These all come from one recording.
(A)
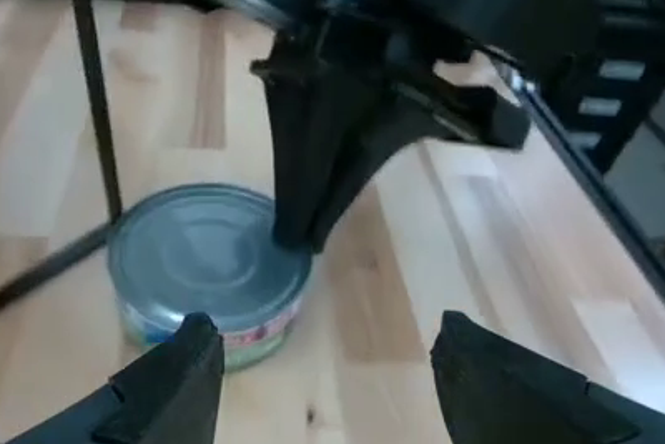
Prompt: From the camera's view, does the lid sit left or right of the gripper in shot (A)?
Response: left

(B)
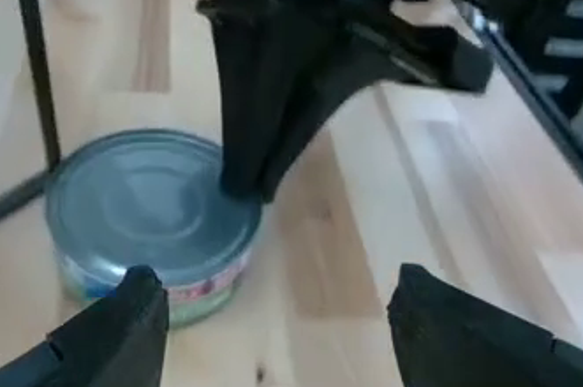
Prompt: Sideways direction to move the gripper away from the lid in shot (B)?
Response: right

